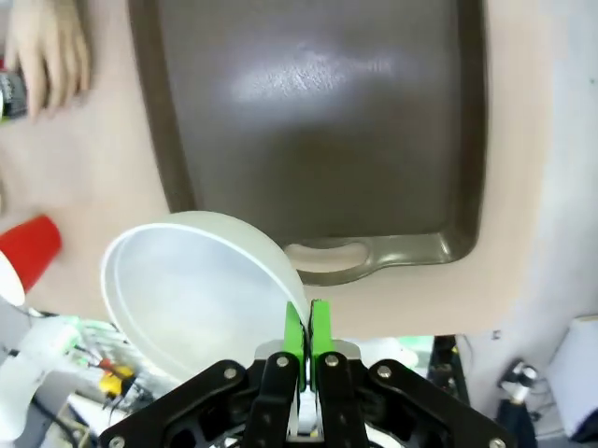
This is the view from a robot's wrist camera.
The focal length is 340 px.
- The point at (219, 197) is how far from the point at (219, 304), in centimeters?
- Roughly 16.5 cm.
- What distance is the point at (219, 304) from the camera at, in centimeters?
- Roughly 18.3 cm.
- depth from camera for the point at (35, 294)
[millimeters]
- Roughly 483 mm.
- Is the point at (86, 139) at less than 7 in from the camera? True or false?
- False.
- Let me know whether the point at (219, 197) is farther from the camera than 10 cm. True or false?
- True.
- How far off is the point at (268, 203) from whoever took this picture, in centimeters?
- Roughly 32.1 cm.
